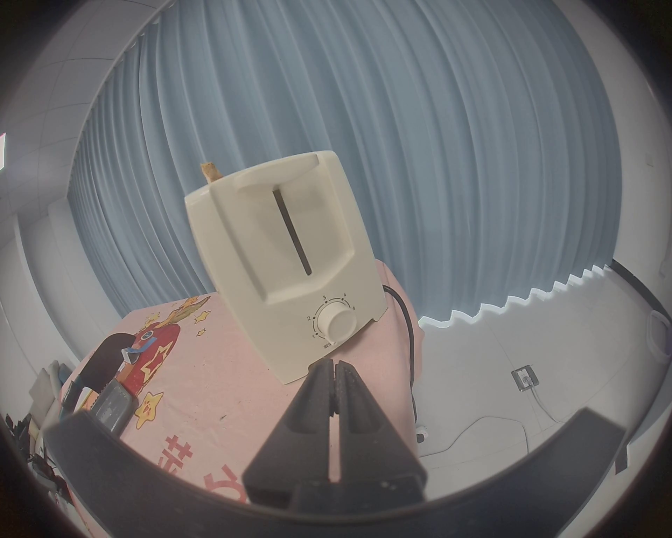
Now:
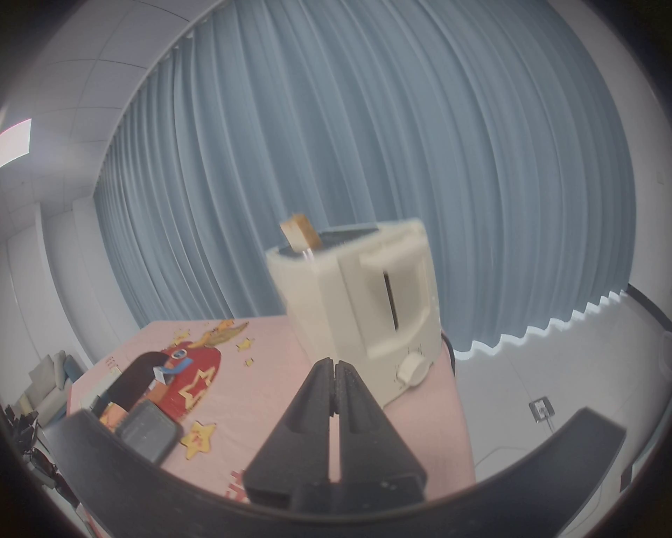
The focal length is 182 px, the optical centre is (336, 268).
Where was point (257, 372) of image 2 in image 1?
[206, 341]
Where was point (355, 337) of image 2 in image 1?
[242, 276]
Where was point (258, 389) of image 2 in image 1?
[204, 357]
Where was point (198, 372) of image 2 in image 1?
[159, 348]
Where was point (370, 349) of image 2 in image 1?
[271, 295]
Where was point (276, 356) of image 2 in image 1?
[226, 324]
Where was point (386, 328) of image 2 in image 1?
[293, 271]
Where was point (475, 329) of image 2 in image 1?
[454, 297]
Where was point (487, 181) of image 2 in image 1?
[461, 145]
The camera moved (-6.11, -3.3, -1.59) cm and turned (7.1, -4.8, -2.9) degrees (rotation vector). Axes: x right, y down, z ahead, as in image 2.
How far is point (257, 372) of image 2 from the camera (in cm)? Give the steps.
Match in image 1: (206, 341)
Lens distortion: too large to triangulate
Estimated depth ~ 24.7 cm
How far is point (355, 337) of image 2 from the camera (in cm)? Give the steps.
Match in image 1: (242, 276)
Lens distortion: small
Corrected for the turn = (242, 276) rotated by (-7.1, 4.8, 2.9) degrees = (259, 294)
Shift in x = 259 - 355 = -96 px
Pixels from centre = 259 - 336 = -77 px
Depth = (focal length * move right - pixels from centre * move ahead) / shift = (182 * (-6.11) - (-77) * (-1.59)) / (-96) = (-1112.02 - 122.43) / (-96) = -1234.45 / (-96) = 12.9 cm
